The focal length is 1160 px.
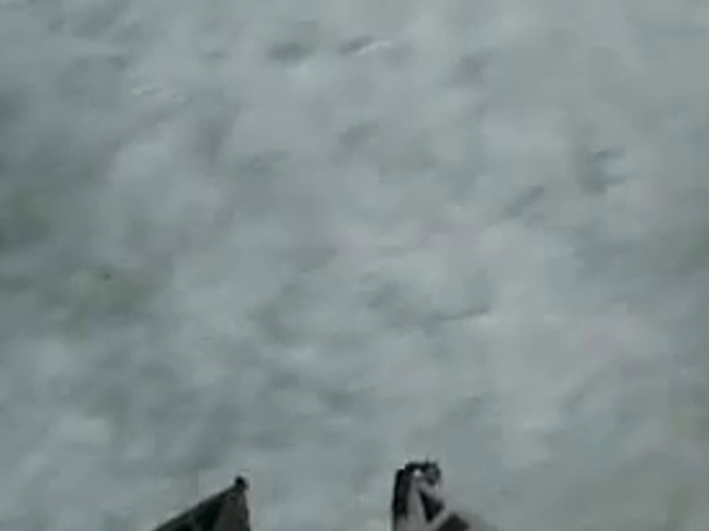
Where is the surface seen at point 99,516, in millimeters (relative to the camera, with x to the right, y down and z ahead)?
(-42, 41, 188)

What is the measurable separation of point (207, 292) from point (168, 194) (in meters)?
0.019

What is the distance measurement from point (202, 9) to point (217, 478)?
91 millimetres

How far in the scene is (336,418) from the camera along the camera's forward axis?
8.35 inches

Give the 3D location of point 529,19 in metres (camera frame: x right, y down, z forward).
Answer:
(0.039, -0.054, 0.264)

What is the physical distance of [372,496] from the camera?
210mm

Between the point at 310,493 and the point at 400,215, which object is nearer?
the point at 310,493

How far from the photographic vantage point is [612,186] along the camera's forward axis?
259 mm

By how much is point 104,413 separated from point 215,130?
5.9 cm

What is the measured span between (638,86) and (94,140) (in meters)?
0.130

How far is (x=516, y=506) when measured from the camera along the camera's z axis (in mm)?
223

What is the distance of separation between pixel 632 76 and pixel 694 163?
0.97 inches

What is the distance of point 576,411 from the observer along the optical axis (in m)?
0.236

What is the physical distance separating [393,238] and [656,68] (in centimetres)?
8.8

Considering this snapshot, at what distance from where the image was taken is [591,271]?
24.9 centimetres

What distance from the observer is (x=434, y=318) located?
0.228 meters

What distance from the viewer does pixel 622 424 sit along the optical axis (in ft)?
0.788

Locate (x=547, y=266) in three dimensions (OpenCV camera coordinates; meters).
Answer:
(0.040, 0.000, 0.244)

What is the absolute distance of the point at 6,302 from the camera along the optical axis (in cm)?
19.2
